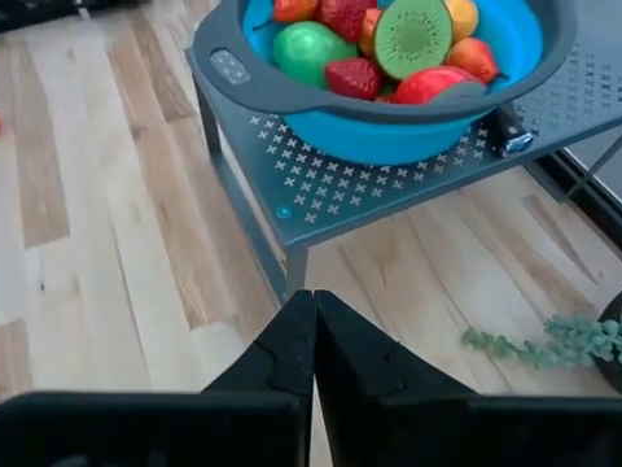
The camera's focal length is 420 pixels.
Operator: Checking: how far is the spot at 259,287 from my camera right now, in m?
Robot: 0.392 m.
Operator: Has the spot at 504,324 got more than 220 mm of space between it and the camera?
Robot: Yes
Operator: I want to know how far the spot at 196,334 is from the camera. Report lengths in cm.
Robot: It's roughly 36.6 cm from the lens.
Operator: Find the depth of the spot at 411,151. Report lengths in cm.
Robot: Depth: 26.2 cm.
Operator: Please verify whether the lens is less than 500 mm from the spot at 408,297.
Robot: Yes
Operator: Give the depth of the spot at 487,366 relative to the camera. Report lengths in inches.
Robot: The camera is 14.3 in from the spot at 487,366.
